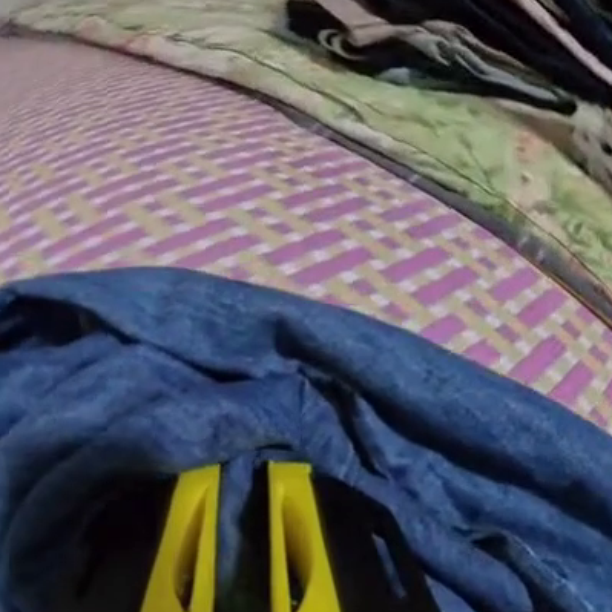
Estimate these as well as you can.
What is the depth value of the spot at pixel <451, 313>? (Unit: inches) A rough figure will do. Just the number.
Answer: 11
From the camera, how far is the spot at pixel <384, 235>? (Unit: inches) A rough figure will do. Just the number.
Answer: 13
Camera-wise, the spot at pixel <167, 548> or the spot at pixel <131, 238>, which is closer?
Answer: spot at pixel <167, 548>
